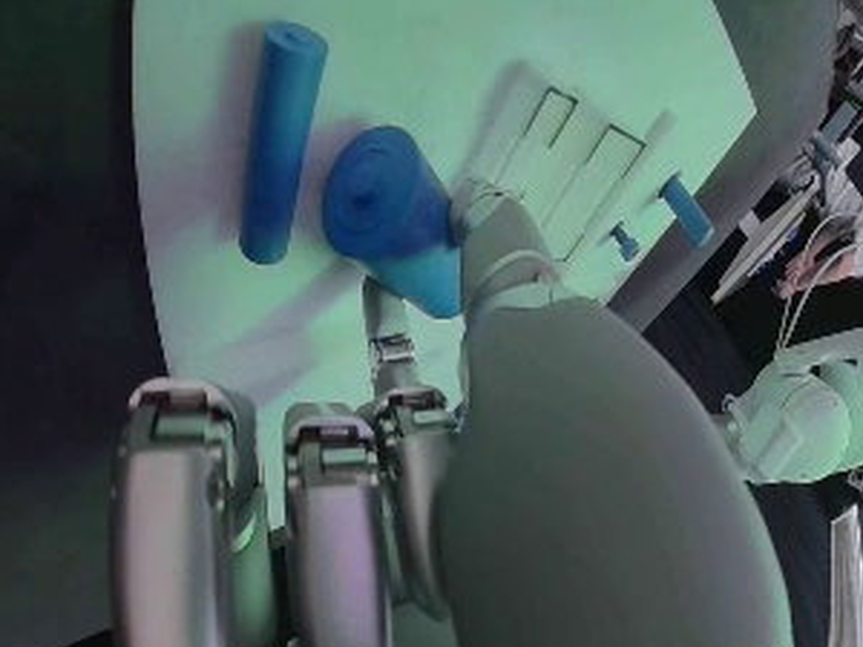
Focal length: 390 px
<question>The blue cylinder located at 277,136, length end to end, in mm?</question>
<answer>Roughly 50mm</answer>
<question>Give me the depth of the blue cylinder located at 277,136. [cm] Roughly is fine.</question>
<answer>Roughly 7cm</answer>
